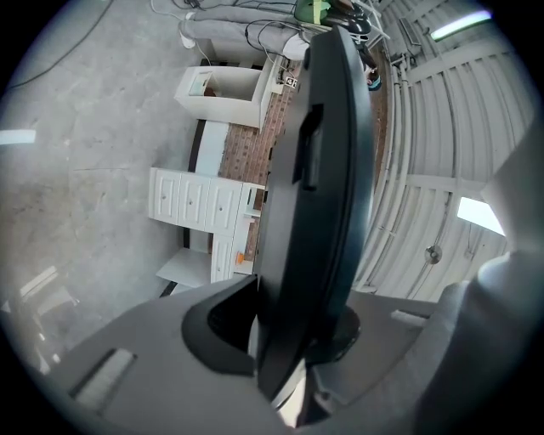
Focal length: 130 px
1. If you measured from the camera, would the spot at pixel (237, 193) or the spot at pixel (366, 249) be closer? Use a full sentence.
In the comparison between the spot at pixel (237, 193) and the spot at pixel (366, 249), the closer to the camera is the spot at pixel (237, 193).
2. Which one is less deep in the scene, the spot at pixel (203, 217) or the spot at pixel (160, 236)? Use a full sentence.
Checking the spot at pixel (203, 217) against the spot at pixel (160, 236), the one with less depth is the spot at pixel (203, 217).
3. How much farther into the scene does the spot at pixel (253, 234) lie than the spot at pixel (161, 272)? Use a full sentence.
In this image, the spot at pixel (253, 234) is behind the spot at pixel (161, 272) by roughly 62.5 centimeters.
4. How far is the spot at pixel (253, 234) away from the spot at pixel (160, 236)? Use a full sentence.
The Euclidean distance from the spot at pixel (253, 234) to the spot at pixel (160, 236) measures 103.8 centimeters.
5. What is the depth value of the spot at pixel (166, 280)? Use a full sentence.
The spot at pixel (166, 280) lies at roughly 111.4 centimeters from the camera.
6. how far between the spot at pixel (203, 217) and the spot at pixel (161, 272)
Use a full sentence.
In the real scene, the spot at pixel (203, 217) and the spot at pixel (161, 272) are separated by 84.1 centimeters, point to point.
